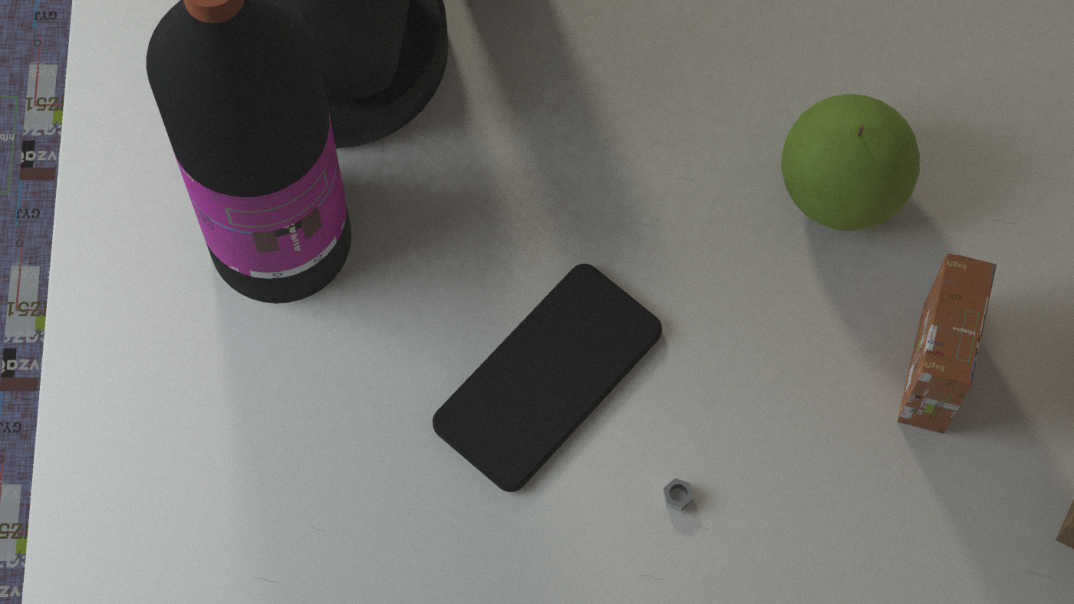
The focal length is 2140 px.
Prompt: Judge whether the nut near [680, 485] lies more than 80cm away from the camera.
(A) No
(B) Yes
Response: (B) Yes

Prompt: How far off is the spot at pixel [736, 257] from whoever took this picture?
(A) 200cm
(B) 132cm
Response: (B) 132cm

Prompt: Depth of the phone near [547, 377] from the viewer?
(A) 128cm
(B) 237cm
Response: (A) 128cm

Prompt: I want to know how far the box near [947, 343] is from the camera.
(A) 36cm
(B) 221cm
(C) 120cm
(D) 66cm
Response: (C) 120cm

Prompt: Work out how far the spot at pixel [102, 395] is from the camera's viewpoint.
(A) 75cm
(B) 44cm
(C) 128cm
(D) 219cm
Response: (C) 128cm

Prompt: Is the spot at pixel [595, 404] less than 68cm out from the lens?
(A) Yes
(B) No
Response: (B) No

